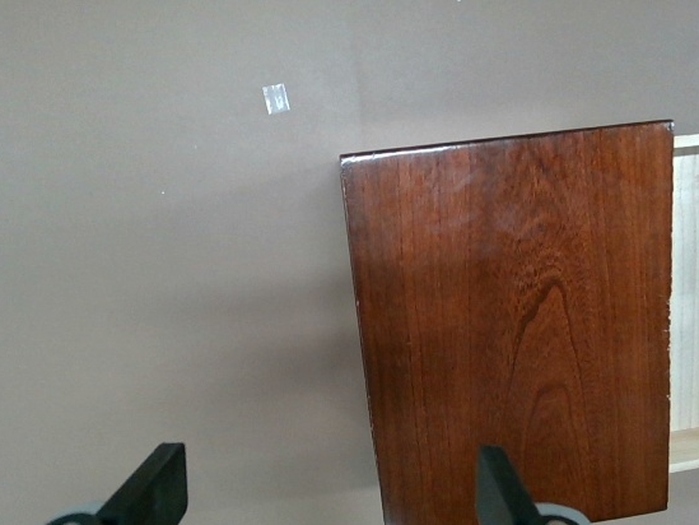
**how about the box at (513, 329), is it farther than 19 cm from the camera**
yes

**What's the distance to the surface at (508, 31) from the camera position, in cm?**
About 54.9 cm from the camera.

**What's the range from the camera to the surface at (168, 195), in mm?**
It's 566 mm away.

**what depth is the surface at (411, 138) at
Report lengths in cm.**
I'd say 56.5 cm.

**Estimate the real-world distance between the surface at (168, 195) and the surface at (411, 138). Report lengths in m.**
They're about 0.284 m apart.

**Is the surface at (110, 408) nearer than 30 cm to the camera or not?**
no

